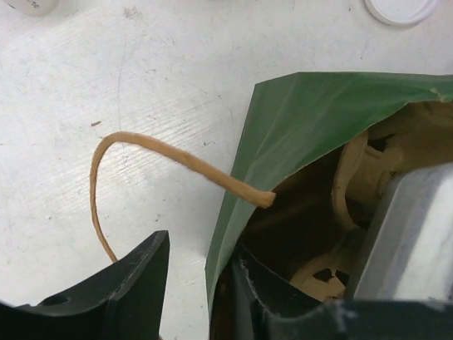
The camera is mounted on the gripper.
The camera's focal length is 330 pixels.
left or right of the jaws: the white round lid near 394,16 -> right
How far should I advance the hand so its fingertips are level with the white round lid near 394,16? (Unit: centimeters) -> 32.5
